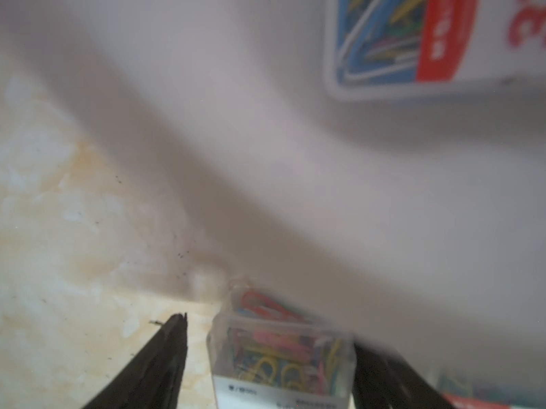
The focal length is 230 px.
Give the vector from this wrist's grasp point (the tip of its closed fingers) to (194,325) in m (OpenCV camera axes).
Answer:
(-0.036, 0.007, 0.017)

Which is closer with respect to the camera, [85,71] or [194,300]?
[85,71]

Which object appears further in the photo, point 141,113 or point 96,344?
point 96,344

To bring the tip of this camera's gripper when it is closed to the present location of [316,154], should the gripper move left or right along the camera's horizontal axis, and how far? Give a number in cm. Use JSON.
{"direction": "right", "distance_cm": 1.9}

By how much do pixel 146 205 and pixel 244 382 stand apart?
73mm

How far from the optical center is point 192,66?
0.07m

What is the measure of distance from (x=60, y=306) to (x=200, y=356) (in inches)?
3.23

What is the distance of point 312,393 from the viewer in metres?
0.08

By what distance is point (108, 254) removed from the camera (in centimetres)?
10.5

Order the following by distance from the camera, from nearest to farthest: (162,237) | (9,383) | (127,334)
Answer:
1. (162,237)
2. (127,334)
3. (9,383)

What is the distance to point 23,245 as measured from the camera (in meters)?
0.11

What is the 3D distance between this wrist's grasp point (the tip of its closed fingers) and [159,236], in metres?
0.06

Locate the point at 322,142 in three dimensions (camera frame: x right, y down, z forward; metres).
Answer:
(0.016, -0.019, 0.077)

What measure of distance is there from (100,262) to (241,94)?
0.10m

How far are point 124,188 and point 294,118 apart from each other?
0.07m

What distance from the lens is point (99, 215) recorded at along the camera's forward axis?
0.10m

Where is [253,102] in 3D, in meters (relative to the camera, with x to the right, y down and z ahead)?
(-0.007, -0.032, 0.075)

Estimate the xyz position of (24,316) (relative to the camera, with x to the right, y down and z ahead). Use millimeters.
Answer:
(-147, 62, 129)

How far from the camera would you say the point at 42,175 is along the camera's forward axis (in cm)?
9.5

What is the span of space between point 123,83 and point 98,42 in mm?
14

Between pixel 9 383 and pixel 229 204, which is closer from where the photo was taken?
pixel 229 204

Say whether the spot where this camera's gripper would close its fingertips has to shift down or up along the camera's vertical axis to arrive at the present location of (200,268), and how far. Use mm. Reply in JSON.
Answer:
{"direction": "up", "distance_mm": 23}

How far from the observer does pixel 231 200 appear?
0.09 meters

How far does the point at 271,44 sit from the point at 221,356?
9.9 centimetres

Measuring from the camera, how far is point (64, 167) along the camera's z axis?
0.304 ft

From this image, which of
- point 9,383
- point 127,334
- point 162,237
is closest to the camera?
point 162,237

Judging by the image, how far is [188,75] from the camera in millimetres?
75
